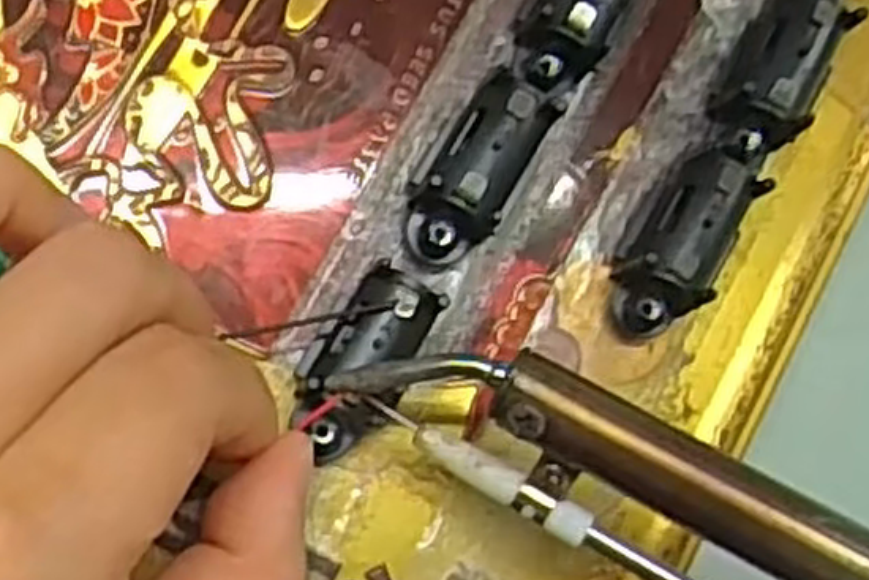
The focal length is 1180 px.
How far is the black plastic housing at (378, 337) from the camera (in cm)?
20.1
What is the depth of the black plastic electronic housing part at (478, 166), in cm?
20.8
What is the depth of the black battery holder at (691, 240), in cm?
21.2
